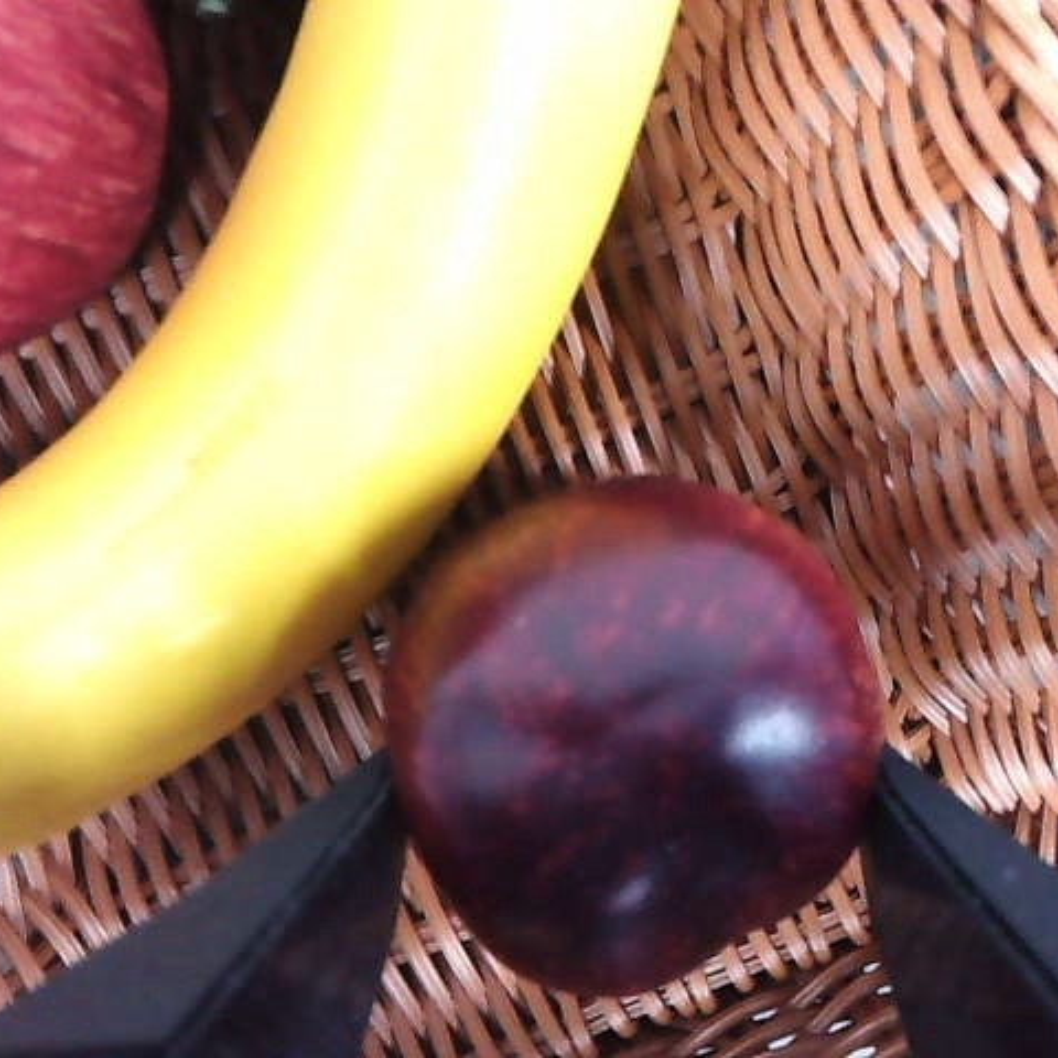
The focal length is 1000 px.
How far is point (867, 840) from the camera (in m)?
0.109
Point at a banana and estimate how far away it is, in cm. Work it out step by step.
Position in the image: (289, 397)
Edges: (155, 333), (429, 534)
Apparent span = sqrt((429 - 155)**2 + (534 - 333)**2) = 340 px
Physical span ~ 4.0 cm
Depth = focal length * physical span / apparent span = 1000 * 4.0 / 340 = 11.8 cm
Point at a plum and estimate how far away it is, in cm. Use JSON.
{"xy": [638, 732], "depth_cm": 9.6}
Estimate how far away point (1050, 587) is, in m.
0.130
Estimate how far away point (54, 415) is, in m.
0.150
